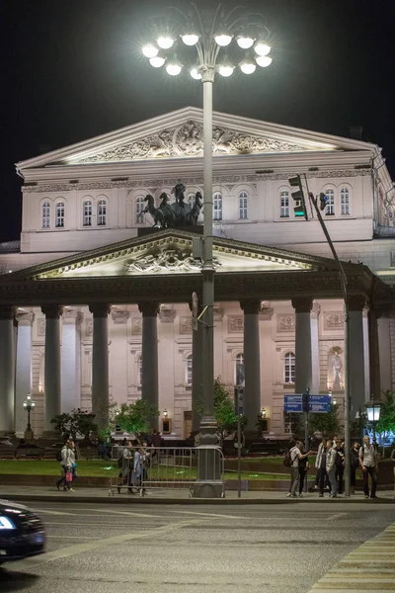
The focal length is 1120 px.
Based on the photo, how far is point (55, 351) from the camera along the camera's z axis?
7719 cm

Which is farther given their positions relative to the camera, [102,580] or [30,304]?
[30,304]

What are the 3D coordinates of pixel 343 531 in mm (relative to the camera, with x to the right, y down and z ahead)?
(2933, 4722, 22625)

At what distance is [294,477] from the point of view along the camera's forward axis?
37.7 metres

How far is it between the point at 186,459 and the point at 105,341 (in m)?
38.1

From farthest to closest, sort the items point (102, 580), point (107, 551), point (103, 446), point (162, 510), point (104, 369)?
point (104, 369) → point (103, 446) → point (162, 510) → point (107, 551) → point (102, 580)

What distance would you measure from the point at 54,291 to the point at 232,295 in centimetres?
1222

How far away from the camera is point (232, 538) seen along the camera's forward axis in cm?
2103

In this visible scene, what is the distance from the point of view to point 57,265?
76.6m

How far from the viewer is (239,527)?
23688 millimetres

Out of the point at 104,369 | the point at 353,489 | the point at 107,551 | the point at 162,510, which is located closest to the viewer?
the point at 107,551

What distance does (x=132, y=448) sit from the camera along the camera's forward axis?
3897 centimetres

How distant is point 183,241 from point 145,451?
37907 mm

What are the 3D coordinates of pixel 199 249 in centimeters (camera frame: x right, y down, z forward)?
(8, -144, 3447)

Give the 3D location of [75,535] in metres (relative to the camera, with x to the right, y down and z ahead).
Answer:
(-2.32, 4.53, 21.36)

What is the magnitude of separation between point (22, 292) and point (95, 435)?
1135 centimetres

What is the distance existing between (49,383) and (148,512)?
157 ft

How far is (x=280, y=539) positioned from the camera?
68.2 ft

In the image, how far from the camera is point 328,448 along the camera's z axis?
39125mm

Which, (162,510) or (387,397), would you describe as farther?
(387,397)

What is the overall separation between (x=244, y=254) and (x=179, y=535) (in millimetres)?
53441

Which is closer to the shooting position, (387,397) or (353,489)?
(353,489)

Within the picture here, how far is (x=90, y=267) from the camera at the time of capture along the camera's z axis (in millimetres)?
76875
